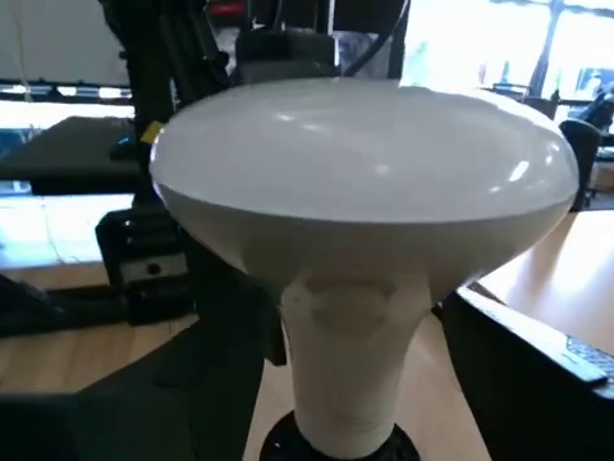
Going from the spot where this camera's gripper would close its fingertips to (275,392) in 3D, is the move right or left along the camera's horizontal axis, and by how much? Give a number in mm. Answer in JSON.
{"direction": "left", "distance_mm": 47}

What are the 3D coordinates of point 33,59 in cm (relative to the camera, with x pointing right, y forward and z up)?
(-153.5, 235.1, 96.1)

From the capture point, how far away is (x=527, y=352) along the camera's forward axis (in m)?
0.068

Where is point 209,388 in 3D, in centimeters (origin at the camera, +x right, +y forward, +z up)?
(-1.5, 6.6, -2.5)

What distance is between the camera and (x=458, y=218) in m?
0.071

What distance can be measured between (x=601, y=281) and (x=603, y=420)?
860 millimetres

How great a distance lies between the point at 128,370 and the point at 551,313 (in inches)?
28.02

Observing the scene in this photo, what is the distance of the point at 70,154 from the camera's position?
2.790 feet

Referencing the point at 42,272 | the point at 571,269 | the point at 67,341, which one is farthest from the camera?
the point at 571,269

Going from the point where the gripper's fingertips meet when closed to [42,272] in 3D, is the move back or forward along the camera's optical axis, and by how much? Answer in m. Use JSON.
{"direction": "forward", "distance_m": 0.522}

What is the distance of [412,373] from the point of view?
0.481 metres

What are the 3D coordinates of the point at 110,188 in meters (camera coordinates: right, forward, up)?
(-0.377, 0.803, 0.080)

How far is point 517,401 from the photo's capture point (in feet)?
0.233

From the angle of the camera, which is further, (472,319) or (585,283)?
(585,283)

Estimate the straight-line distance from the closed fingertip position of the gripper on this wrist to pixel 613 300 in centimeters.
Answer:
77.0

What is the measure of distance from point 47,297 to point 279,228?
1.804ft

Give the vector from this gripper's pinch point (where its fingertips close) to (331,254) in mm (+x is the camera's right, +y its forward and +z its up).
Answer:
(-9, -34, 15)

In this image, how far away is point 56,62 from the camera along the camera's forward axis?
2.373 m

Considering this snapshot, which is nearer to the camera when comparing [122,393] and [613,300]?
[122,393]

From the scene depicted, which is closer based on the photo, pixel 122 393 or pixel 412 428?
pixel 122 393

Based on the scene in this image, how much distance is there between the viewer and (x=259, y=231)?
0.250 ft

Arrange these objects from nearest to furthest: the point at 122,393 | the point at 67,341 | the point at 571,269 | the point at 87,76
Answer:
1. the point at 122,393
2. the point at 67,341
3. the point at 571,269
4. the point at 87,76

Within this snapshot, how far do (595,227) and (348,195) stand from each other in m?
1.193

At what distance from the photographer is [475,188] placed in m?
0.073

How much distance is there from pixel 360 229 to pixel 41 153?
0.963 m

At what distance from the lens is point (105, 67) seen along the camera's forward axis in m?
2.424

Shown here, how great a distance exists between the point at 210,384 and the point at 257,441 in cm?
36.5
